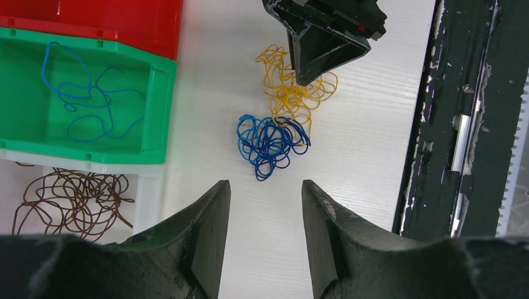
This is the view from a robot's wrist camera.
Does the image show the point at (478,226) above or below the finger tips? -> below
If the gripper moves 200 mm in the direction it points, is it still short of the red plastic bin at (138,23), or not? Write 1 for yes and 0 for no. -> 1
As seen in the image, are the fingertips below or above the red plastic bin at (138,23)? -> below
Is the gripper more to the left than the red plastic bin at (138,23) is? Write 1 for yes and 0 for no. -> 0
